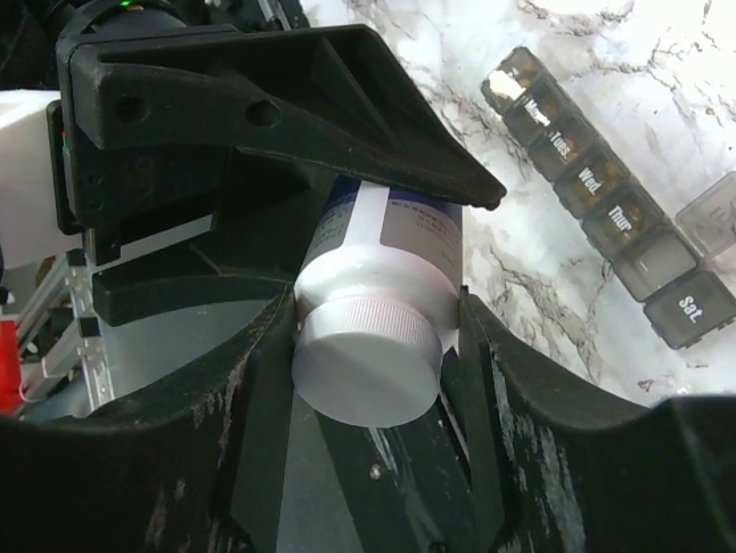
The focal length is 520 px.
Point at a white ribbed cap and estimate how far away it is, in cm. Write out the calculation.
Location: (368, 360)
Edges: (294, 356), (440, 368)
Apparent size = √((440 − 294)² + (368 − 356)²) = 146 px
Physical size ≈ 3.6 cm
Distance from the camera = focal length × physical size / apparent size = 520 × 3.6 / 146 = 12.8 cm
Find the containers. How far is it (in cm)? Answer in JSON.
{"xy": [611, 201], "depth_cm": 28.9}
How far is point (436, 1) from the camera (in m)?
0.399
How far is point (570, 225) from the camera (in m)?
0.326
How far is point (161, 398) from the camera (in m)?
0.079
